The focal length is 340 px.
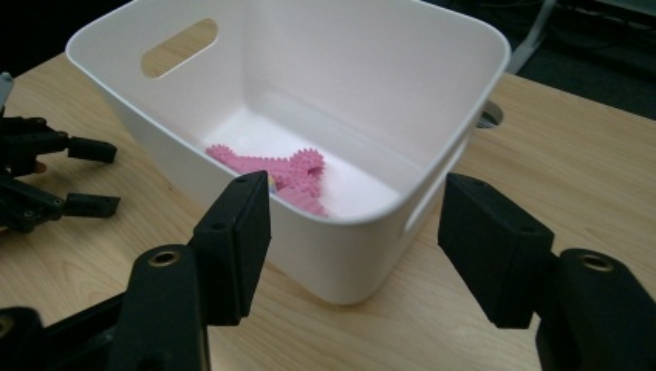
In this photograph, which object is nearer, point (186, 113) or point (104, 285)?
point (104, 285)

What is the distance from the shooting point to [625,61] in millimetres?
1439

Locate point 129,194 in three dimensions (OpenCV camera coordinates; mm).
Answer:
(-198, 9, 334)

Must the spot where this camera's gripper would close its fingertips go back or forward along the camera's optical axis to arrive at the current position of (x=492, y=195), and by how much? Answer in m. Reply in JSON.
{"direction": "back", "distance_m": 0.026}

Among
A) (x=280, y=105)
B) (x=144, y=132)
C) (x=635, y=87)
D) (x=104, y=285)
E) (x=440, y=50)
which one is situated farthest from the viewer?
(x=635, y=87)

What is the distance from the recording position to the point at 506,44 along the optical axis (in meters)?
0.20

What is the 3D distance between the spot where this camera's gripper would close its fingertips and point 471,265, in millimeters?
41

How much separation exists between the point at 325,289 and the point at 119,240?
206mm

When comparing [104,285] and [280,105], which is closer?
[104,285]

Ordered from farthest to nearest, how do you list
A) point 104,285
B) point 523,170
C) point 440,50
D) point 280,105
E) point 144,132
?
point 280,105
point 523,170
point 104,285
point 440,50
point 144,132

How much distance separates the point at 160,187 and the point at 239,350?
18.1 cm

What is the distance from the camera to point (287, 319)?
0.26 m

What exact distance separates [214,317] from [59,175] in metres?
0.38

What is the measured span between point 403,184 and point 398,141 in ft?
0.15

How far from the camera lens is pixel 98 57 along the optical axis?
24.6 cm

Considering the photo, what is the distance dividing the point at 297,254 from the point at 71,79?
1.489ft

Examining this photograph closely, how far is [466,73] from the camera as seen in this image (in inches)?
9.44

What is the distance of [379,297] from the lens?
0.26 meters

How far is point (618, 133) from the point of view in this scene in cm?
34.7

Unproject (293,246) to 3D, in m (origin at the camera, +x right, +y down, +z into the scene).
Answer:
(-0.018, 0.033, 0.181)

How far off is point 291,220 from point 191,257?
8.0 cm

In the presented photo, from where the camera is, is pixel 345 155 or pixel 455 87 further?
pixel 345 155

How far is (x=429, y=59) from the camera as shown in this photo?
257mm

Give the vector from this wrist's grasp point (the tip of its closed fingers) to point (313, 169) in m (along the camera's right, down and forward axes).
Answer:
(-0.021, -0.021, 0.186)

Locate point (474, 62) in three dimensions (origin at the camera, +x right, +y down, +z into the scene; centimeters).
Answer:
(10.1, -8.5, 23.1)

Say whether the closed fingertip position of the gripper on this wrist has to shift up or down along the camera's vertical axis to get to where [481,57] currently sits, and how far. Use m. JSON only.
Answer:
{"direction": "up", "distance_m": 0.092}

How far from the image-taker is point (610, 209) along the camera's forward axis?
0.30 metres
